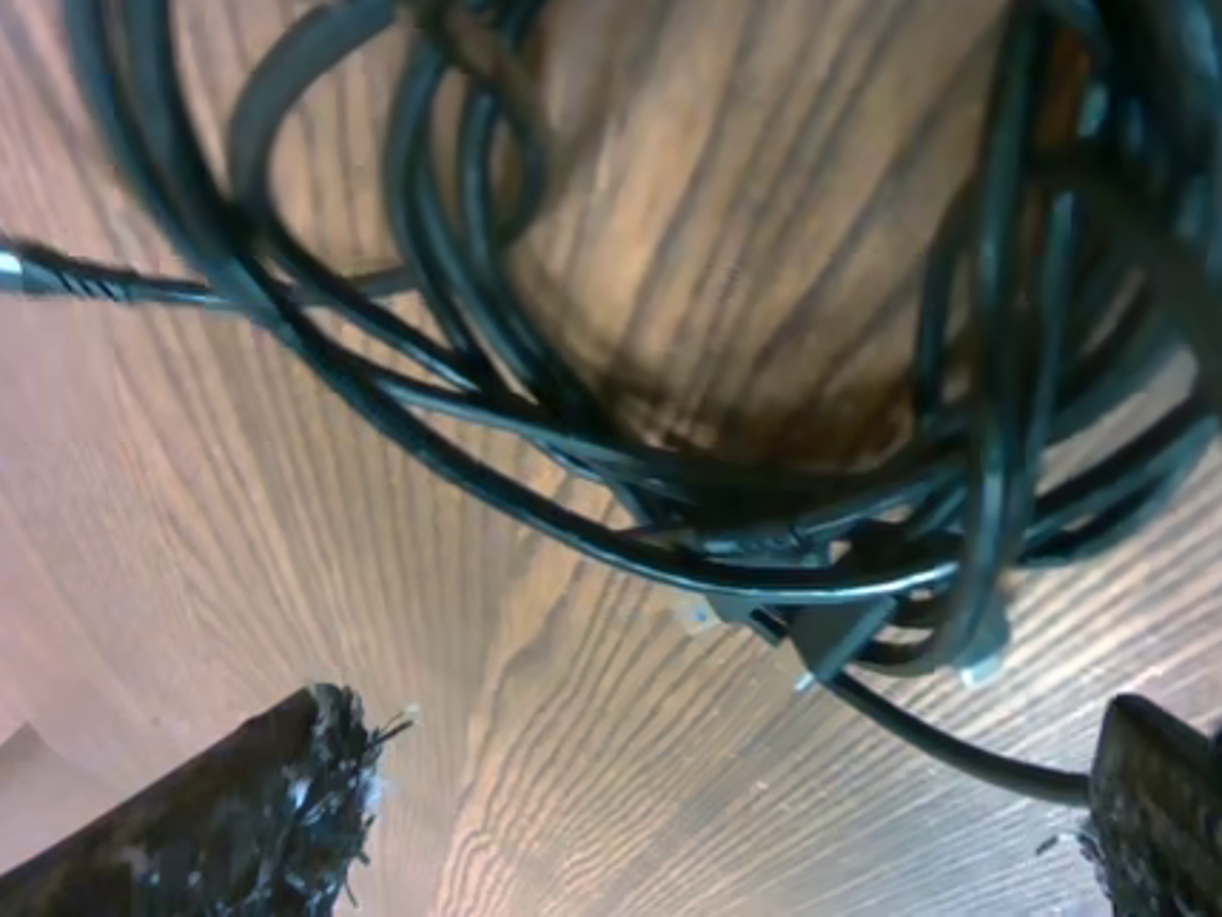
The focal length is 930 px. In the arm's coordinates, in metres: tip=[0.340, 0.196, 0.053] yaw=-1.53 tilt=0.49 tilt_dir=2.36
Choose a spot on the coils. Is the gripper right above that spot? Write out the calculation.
Coils: pixel (781, 320)
Spot straight below the gripper: (901, 364)
Offset right in the image ~ -0.019 m
Offset up in the image ~ 0.003 m
Image right, in the arm's axes = (cos(yaw), sin(yaw)) = (cos(-1.53), sin(-1.53)) = (0.041, -0.999)
Image up, in the arm's axes = (-sin(yaw), cos(yaw)) = (0.999, 0.041)
Move = offset right * image right + offset up * image up = -0.019 * (0.041, -0.999) + 0.003 * (0.999, 0.041) = (0.002, 0.019) m
New position = tip + move = (0.340, 0.196) + (0.002, 0.019) = (0.342, 0.215) m
Distance to move = sqrt(0.002**2 + 0.019**2) = 0.019 m
Lined up (within 0.02 m)? 0.019 < 0.02, so yes
